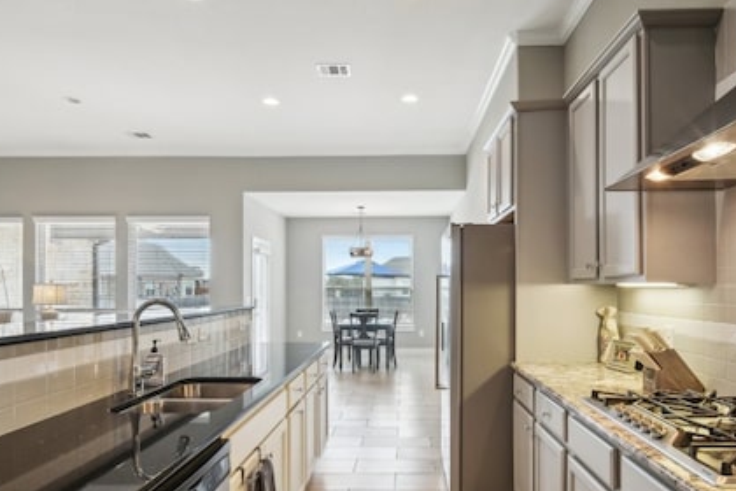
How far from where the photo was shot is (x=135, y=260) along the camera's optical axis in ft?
23.2

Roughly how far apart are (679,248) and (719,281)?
0.69 ft

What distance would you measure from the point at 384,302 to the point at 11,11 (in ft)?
24.6

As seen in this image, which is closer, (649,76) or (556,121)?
(649,76)

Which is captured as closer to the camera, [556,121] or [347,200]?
[556,121]

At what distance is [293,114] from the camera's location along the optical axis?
5.57 metres

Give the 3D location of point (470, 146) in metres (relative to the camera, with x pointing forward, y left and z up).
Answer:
(6.45, -1.23, 1.16)

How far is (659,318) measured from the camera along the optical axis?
8.50 feet

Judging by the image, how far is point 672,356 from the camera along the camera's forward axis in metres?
2.13

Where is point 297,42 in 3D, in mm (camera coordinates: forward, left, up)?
(3997, 494, 1426)

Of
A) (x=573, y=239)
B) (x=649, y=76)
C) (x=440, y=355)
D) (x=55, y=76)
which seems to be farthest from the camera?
(x=440, y=355)

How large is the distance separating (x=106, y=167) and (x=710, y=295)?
6.92m

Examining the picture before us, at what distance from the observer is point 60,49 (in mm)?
4209

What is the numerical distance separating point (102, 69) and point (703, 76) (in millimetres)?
4275

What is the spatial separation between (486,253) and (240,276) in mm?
4360

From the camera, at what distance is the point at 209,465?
148 cm

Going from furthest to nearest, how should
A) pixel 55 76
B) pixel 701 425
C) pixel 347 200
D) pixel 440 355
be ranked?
pixel 347 200 > pixel 440 355 > pixel 55 76 > pixel 701 425

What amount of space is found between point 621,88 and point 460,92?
2627 mm

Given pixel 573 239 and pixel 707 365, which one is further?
pixel 573 239

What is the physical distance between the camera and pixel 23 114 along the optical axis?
5.75 m

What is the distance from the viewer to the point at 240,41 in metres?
3.98

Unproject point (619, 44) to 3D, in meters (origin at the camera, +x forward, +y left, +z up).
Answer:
(2.34, -1.09, 0.86)

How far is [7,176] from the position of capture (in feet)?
23.5
